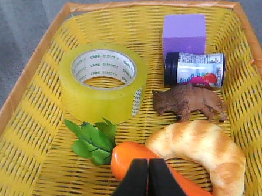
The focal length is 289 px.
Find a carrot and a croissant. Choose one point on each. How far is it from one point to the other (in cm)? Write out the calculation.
Carrot: pixel (125, 155), depth ≈ 28.4 cm
Croissant: pixel (202, 146), depth ≈ 29.4 cm
Gap across the image ≈ 7.8 cm
Depth gap = 29.4 - 28.4 = 1.0 cm
Distance = √(gap across the image² + depth gap²) = √(7.8² + 1.0²) = 7.9 cm
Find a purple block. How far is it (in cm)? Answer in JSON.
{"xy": [184, 32], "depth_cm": 40.0}
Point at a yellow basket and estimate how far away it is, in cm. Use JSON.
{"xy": [17, 151], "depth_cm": 28.7}
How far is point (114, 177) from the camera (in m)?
0.307
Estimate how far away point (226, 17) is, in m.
0.461
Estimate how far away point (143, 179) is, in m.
0.094
